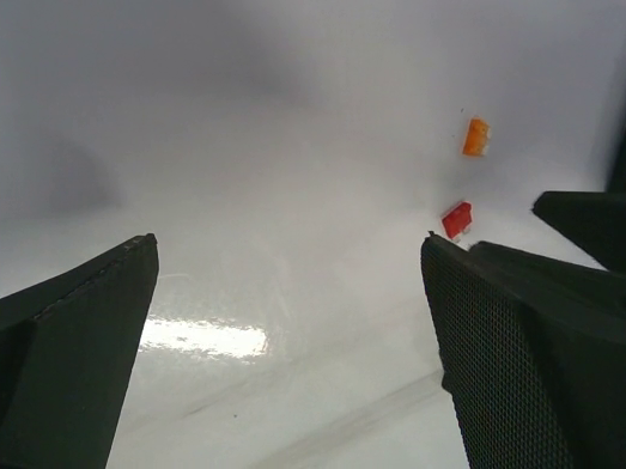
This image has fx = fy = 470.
* **lateral correction for the red fuse at [457, 223]:** right
* **the red fuse at [457, 223] forward separation from fingertips along the gripper's axis (cm):** 6
